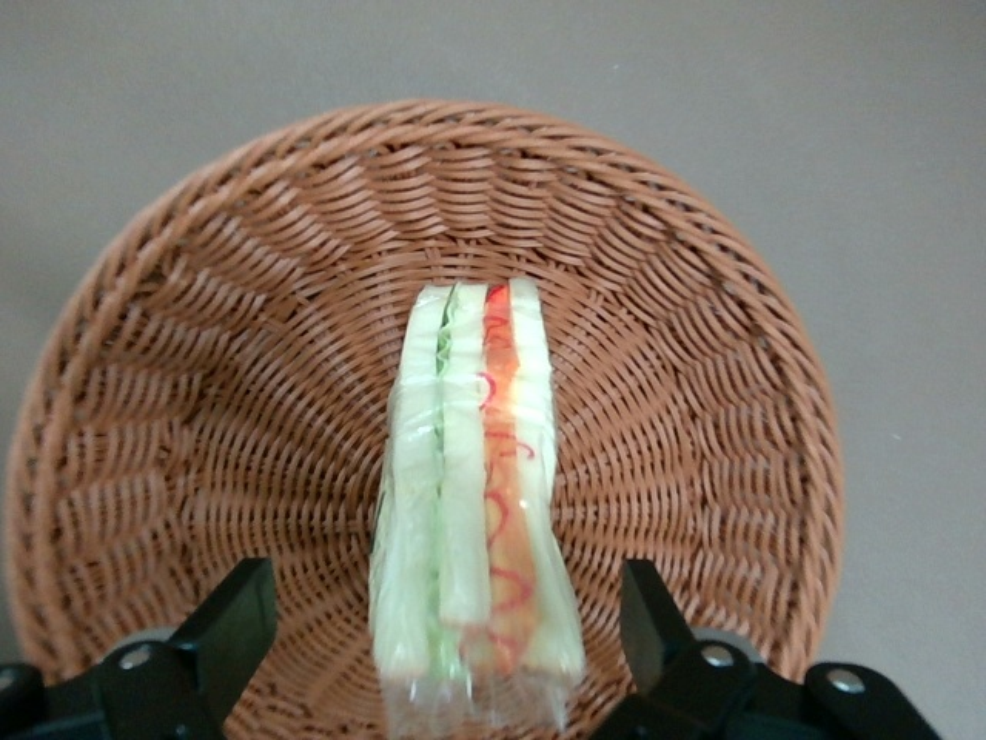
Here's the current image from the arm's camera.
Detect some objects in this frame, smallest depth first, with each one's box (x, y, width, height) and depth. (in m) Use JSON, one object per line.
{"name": "wrapped sandwich", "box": [370, 278, 215, 459], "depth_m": 0.136}
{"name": "brown wicker basket", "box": [6, 102, 835, 638], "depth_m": 0.242}

